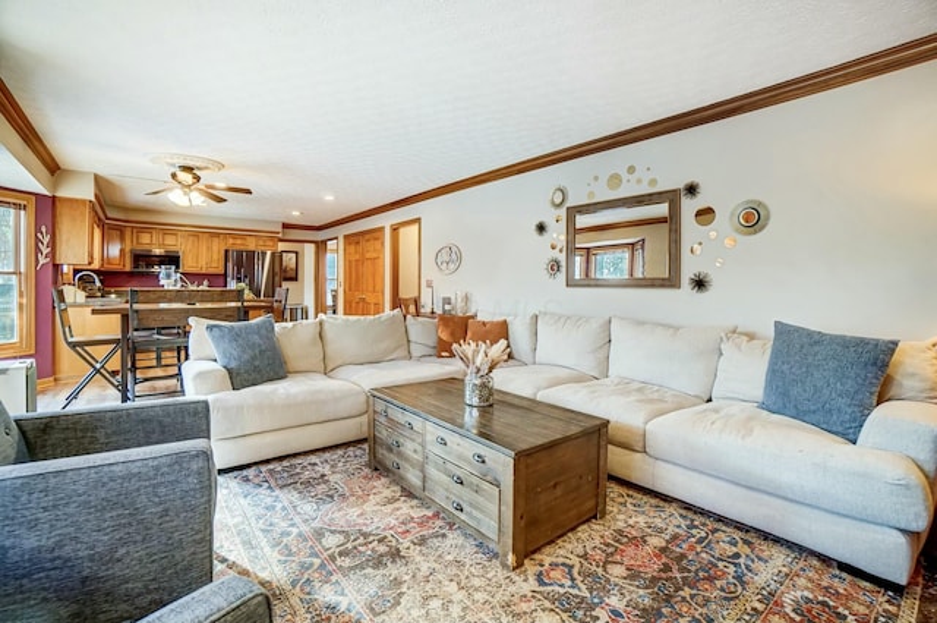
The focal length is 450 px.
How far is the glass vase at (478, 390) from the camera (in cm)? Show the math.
Edges: (478, 375), (478, 407)
Physical span ~ 17.9 cm
Apparent span = 407 - 375 = 32 px
Depth = focal length * physical span / apparent span = 450 * 17.9 / 32 = 251.7 cm
